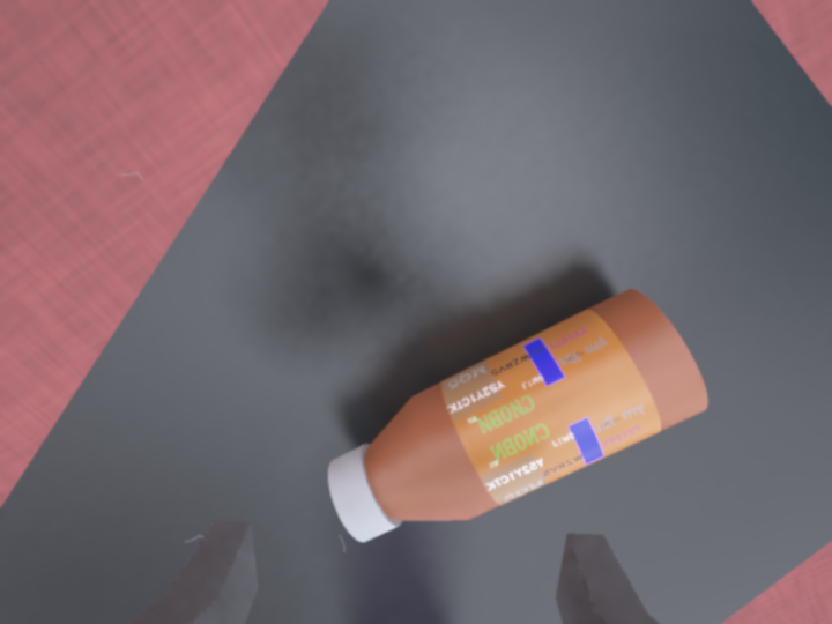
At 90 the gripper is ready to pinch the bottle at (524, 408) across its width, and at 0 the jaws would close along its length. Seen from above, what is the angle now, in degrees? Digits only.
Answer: 29
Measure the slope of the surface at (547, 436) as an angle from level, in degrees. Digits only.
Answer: 17
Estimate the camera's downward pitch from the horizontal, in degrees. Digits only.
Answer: 66
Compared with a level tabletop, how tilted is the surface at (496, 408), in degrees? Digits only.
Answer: 53
